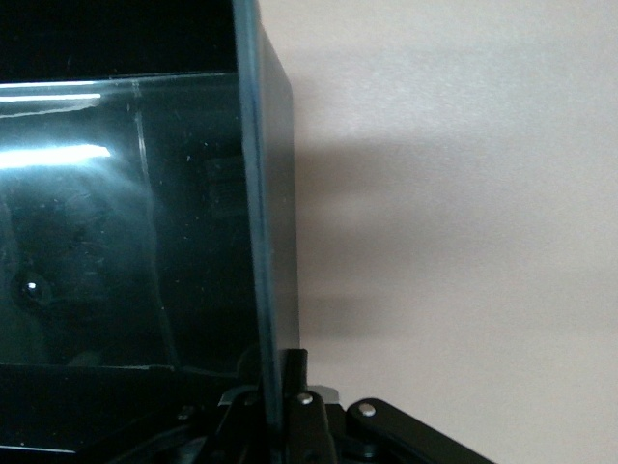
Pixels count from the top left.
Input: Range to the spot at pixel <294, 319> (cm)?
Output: about 18 cm
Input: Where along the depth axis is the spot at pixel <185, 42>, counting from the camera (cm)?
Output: about 14 cm
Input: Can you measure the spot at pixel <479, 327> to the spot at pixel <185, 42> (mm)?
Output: about 210 mm
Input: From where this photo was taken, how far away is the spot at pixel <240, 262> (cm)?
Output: about 21 cm
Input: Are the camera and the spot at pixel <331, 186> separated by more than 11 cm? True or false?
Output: true
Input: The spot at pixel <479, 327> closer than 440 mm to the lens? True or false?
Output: true
